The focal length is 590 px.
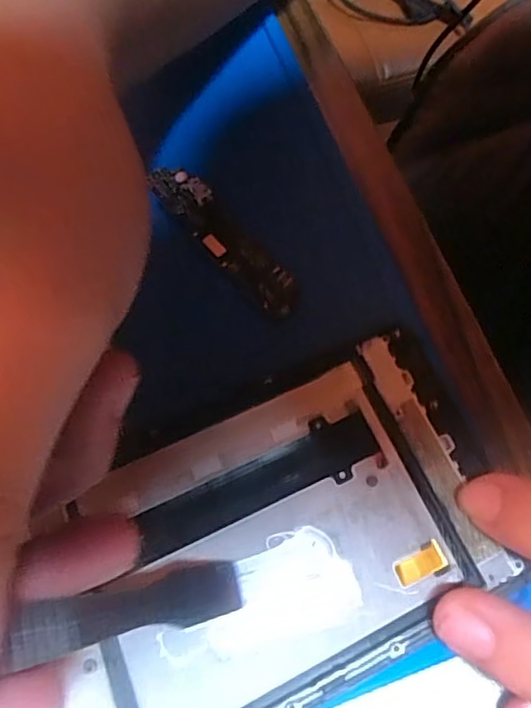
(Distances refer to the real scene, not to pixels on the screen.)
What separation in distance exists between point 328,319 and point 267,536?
0.063m

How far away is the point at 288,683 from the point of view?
0.133 meters

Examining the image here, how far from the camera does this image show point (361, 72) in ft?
2.107

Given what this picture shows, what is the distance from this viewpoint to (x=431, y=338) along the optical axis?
17.1 centimetres

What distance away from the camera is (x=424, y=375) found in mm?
161

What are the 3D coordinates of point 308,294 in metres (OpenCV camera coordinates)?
(0.013, -0.018, 0.175)

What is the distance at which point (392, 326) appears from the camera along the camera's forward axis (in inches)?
6.61

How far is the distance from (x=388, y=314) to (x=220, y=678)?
10.1 cm

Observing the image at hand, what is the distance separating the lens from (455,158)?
466 millimetres

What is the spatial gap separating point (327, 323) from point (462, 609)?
8.1 centimetres

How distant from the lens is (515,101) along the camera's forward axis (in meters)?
0.498

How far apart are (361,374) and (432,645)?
6.7 cm

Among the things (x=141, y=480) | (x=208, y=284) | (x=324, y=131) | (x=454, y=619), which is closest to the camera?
(x=454, y=619)

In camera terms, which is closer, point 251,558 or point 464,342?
point 251,558

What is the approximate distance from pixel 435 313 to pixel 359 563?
0.249ft

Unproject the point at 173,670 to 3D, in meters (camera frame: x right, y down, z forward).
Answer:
(-0.019, 0.069, 0.135)

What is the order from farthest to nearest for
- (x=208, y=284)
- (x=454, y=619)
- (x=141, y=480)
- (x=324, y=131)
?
(x=324, y=131) → (x=208, y=284) → (x=141, y=480) → (x=454, y=619)

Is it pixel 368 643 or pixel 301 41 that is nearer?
pixel 368 643

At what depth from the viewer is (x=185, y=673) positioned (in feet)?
0.443

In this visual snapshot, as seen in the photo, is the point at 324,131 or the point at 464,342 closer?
the point at 464,342

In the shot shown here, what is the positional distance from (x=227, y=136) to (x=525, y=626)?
16.6 centimetres

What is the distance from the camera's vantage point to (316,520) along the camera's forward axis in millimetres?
147

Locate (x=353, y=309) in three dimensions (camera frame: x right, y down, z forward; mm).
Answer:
(26, -13, 172)
